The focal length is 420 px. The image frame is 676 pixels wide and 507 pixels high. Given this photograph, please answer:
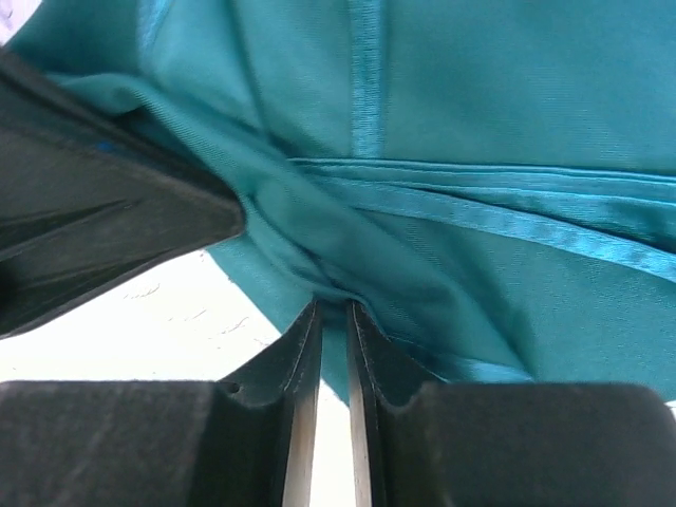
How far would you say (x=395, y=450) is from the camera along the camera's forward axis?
50 mm

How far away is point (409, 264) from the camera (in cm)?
13.8

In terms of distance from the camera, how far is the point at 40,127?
94 mm

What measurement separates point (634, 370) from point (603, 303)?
0.026m

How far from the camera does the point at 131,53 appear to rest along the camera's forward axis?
0.136m

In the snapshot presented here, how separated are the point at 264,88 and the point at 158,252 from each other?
0.063 metres

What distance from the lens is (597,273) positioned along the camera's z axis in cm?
12.6

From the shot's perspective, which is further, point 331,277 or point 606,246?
point 331,277

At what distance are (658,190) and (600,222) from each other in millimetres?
16

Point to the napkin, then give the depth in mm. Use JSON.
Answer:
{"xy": [475, 127], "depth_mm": 120}

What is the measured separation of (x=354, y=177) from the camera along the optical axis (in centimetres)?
13.7

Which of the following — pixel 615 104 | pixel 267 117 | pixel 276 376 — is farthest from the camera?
pixel 267 117

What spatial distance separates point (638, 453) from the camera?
0.031 meters

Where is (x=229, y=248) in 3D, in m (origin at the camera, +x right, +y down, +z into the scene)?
(-0.042, -0.004, 0.159)

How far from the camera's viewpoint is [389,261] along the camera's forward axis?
140 millimetres

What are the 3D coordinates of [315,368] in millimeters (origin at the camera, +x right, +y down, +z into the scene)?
(-6, 31, 116)

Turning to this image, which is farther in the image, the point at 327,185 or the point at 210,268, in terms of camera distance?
the point at 210,268
